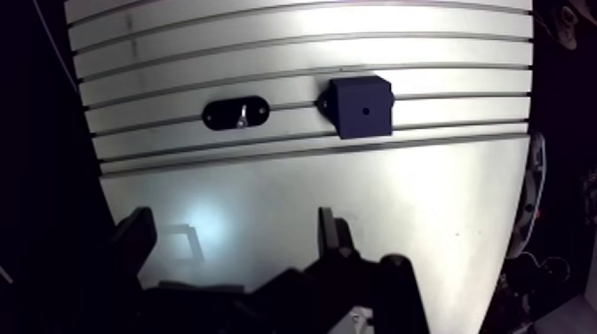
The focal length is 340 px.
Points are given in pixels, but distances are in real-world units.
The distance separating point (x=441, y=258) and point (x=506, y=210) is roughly 0.17 m.
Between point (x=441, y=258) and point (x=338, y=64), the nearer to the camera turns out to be point (x=338, y=64).
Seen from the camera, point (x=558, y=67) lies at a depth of 1.37 m.
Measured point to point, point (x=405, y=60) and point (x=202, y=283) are 0.55 m apart.
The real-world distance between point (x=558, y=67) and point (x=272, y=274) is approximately 1.82 m.
